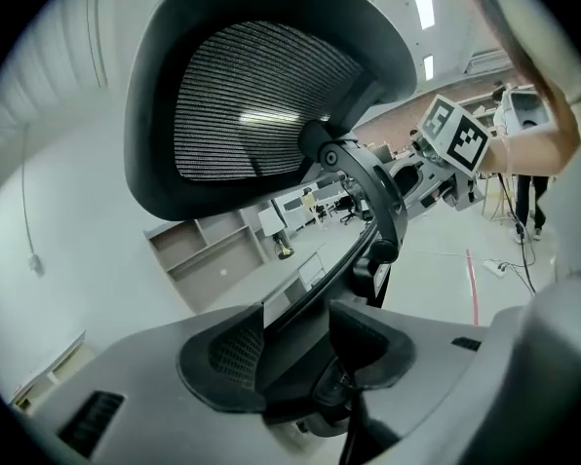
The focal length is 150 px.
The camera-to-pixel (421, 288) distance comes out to 38.2 inches.
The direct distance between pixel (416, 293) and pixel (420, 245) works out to 30.8 inches.
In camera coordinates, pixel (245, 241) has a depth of 43.0 inches.
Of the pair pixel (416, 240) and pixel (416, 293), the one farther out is pixel (416, 240).
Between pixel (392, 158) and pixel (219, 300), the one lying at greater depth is pixel (392, 158).
